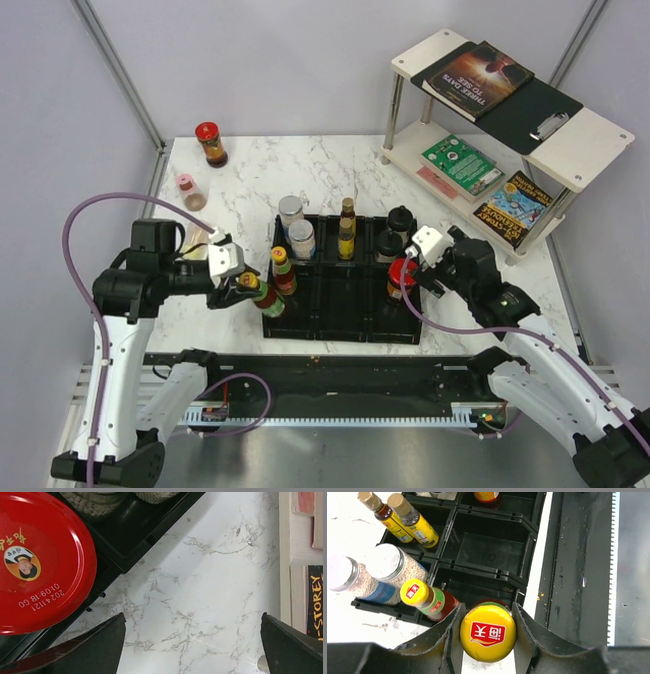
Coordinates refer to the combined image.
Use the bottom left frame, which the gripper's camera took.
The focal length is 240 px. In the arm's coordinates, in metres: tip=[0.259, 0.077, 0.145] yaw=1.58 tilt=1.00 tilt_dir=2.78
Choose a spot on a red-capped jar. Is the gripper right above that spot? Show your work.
Red-capped jar: at (37, 556)
Spot straight below the gripper: (132, 610)
Gap right in the picture ≈ -0.081 m
Gap up in the picture ≈ 0.033 m
Picture right, in the arm's axes = (cos(yaw), sin(yaw)) = (cos(1.58), sin(1.58)) = (-0.009, 1.000)
Picture up, in the arm's axes = (-sin(yaw), cos(yaw)) = (-1.000, -0.009)
Move = gap right · picture right + gap up · picture up = -0.081 · (-0.009, 1.000) + 0.033 · (-1.000, -0.009) = (-0.032, -0.081) m
Goal = tip + move = (0.259, 0.077) + (-0.032, -0.081) = (0.227, -0.004) m
Length of the move = √((-0.032)² + (-0.081)²) = 0.087 m
Lined up (within 0.02 m)? 0.087 ≥ 0.02, so no
